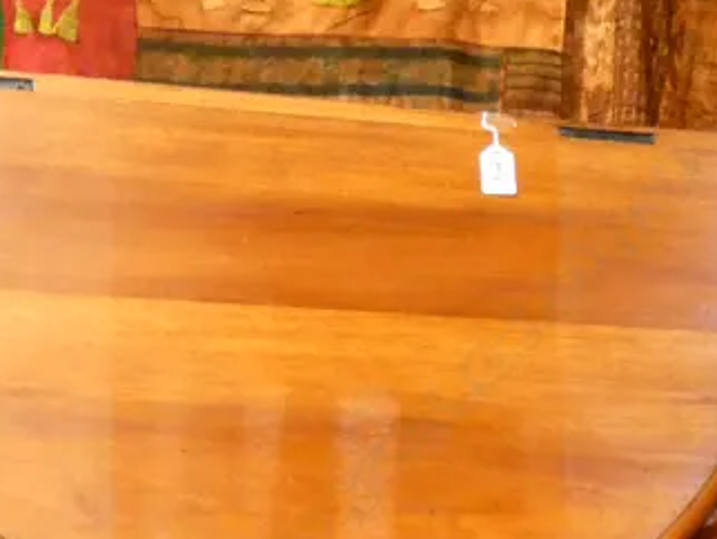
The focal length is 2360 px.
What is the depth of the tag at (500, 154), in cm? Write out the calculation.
Endpoints: (495, 114), (499, 198)
True size ≈ 6.1 cm
Size in pixels = √((499 − 495)² + (198 − 114)²) = 84 px
Depth = focal length × true size ÷ size in pixels = 2360 × 6.1 ÷ 84 = 171.4 cm
